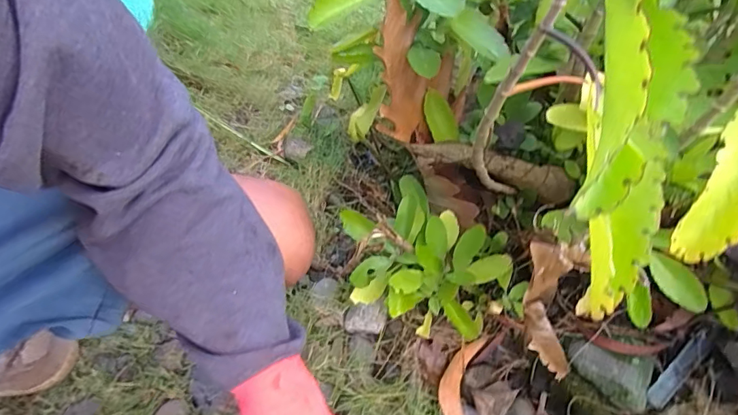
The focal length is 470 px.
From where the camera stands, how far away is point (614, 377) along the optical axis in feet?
1.536

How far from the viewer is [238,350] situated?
349 millimetres

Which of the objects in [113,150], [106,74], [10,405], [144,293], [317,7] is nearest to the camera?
[106,74]

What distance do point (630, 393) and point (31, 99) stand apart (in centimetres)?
53.7

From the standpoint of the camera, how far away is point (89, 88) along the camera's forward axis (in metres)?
0.253

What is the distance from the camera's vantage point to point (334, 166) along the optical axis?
78.5cm

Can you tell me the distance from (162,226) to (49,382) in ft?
1.107

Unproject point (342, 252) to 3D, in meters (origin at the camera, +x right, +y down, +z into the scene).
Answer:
(-0.038, 0.065, 0.681)

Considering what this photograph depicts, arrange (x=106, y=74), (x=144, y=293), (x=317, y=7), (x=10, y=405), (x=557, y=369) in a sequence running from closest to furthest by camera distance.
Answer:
(x=106, y=74) < (x=144, y=293) < (x=557, y=369) < (x=317, y=7) < (x=10, y=405)

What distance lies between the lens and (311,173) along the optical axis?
774 mm

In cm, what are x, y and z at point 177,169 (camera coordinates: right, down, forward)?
(-13.3, -2.7, 33.3)

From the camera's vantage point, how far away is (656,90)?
0.189m

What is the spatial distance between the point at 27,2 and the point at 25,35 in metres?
0.014

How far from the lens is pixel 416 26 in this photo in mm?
524

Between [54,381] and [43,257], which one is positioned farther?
[54,381]

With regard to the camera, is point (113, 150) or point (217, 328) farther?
point (217, 328)

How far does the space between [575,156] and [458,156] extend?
13.4cm

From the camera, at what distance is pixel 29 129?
0.792ft

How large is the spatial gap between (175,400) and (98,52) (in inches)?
16.28

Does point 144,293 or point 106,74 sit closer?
point 106,74

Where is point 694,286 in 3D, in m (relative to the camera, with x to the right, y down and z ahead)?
(0.290, 0.070, 0.405)

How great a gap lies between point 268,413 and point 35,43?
273mm

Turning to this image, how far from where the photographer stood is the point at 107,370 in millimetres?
557
